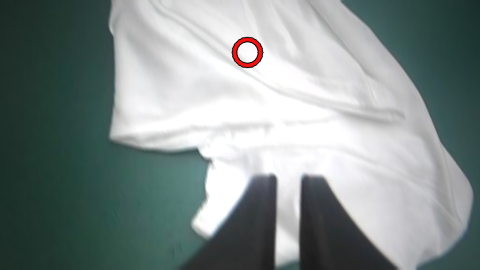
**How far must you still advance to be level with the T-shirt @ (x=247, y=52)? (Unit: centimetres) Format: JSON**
{"estimate_cm": 29.5}

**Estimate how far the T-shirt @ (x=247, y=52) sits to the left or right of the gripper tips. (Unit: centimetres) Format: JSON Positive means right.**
{"right_cm": -3.5}

